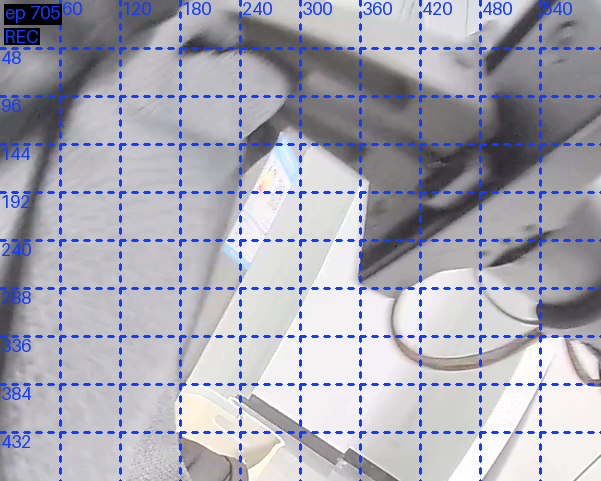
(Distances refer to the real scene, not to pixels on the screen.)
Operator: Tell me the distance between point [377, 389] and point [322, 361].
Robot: 37 centimeters
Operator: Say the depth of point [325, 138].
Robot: 12 centimeters
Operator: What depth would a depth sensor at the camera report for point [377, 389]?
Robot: 240 centimeters
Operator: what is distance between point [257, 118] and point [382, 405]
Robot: 265 centimeters
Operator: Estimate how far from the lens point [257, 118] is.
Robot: 9 centimeters
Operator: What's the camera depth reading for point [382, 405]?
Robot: 247 centimeters
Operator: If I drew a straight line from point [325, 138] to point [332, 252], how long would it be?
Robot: 252 centimeters
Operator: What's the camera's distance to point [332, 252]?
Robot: 264 centimeters
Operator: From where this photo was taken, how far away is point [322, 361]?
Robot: 247 centimeters
